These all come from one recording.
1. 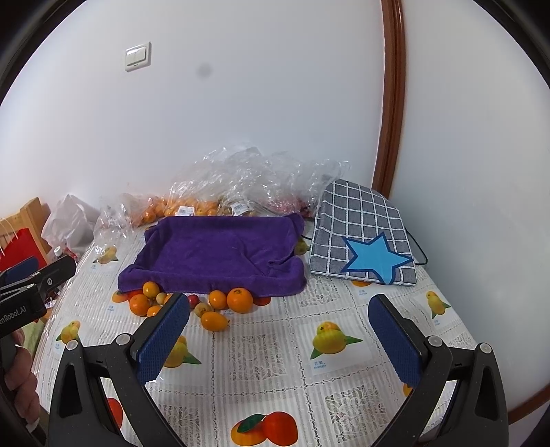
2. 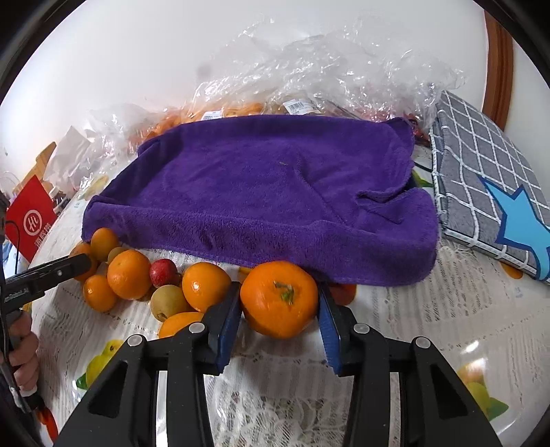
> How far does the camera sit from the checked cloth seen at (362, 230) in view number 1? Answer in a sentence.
I'd say 48.9 centimeters.
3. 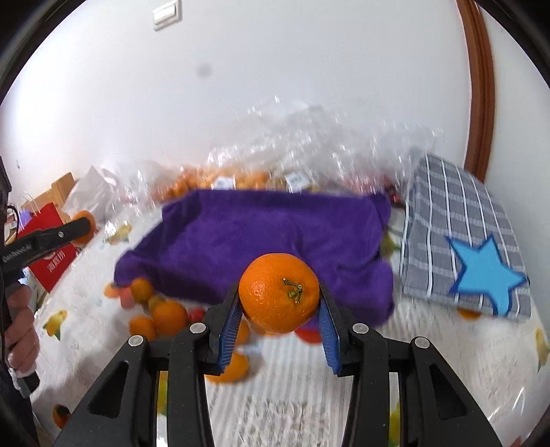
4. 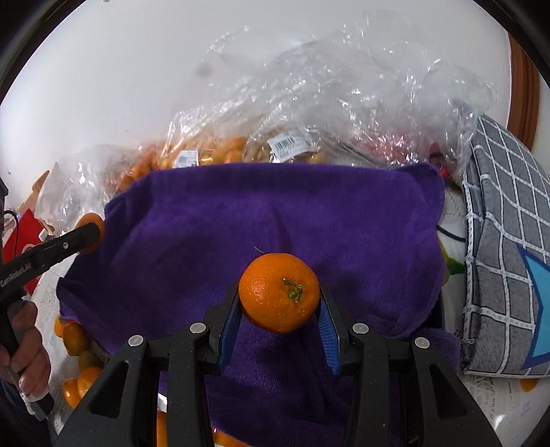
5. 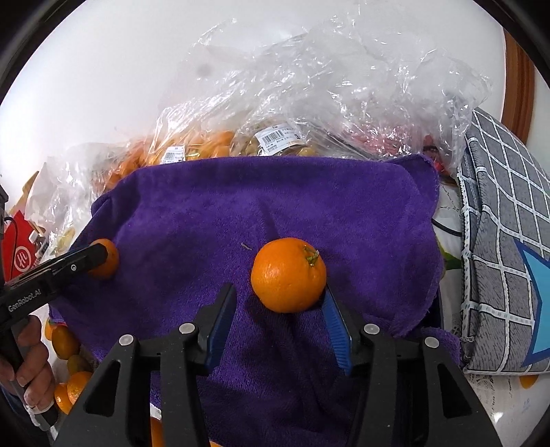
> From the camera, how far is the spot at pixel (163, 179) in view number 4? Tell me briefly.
Approximately 24.6 centimeters.
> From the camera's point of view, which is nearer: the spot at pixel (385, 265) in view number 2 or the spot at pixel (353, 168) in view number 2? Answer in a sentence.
The spot at pixel (385, 265) in view number 2 is closer.
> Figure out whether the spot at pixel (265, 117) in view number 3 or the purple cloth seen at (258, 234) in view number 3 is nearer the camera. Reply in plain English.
Going with the purple cloth seen at (258, 234) in view number 3.
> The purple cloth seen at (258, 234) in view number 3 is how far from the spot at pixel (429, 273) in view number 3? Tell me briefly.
roughly 24.3 centimeters
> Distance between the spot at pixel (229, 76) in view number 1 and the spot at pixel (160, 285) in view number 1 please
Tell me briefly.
Estimated: 56.6 centimeters.
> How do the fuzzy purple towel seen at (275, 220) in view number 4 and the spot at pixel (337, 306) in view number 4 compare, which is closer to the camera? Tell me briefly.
Looks like the spot at pixel (337, 306) in view number 4.
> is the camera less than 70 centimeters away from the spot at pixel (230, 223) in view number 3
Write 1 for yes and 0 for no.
1
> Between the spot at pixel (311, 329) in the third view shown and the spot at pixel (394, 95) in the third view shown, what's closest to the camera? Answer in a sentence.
The closer one is the spot at pixel (311, 329) in the third view shown.
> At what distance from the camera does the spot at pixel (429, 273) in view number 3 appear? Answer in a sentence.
The spot at pixel (429, 273) in view number 3 sits about 20.1 centimeters away.
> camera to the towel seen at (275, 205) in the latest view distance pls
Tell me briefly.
Close to 18.8 centimeters.
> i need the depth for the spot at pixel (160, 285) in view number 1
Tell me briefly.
Roughly 35.0 centimeters.
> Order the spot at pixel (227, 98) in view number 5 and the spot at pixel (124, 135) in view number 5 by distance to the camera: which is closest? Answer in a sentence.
Pretty sure it's the spot at pixel (227, 98) in view number 5.
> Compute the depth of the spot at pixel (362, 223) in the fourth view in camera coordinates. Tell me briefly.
Estimated at 17.1 centimeters.
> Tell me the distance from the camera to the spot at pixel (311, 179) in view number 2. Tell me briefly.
20.3 centimeters.
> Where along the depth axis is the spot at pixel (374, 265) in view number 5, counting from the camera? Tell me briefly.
Approximately 13.5 centimeters.
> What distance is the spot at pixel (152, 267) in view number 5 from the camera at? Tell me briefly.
Depth: 16.1 centimeters.
